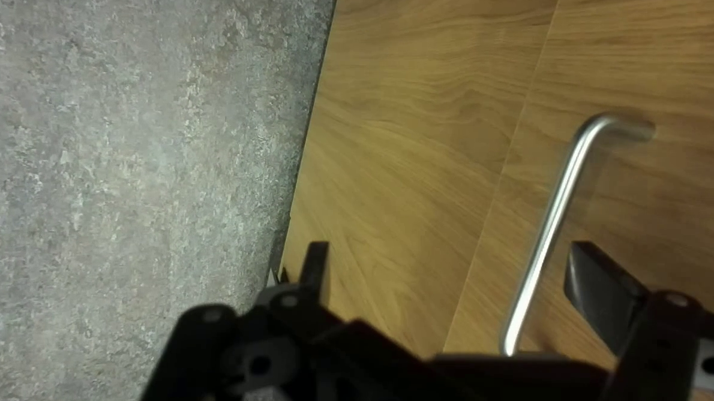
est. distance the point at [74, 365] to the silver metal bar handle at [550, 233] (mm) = 1041
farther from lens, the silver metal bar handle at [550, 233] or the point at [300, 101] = point at [300, 101]
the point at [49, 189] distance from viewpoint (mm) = 806
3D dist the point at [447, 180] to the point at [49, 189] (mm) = 784
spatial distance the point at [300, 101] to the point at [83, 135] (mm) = 398
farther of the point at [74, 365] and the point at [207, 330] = point at [74, 365]
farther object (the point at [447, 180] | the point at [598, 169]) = point at [447, 180]
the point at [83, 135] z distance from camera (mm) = 797
